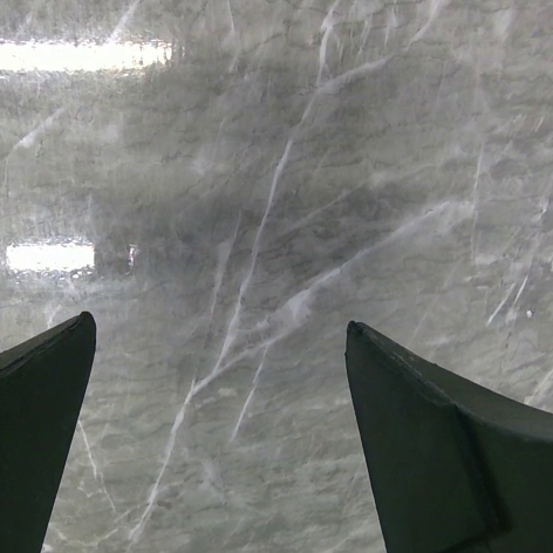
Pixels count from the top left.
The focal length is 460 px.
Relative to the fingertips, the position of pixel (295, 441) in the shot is lower.
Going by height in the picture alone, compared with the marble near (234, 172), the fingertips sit lower.
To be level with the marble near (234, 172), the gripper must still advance 71 mm.
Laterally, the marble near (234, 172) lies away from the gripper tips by 4 mm to the right.
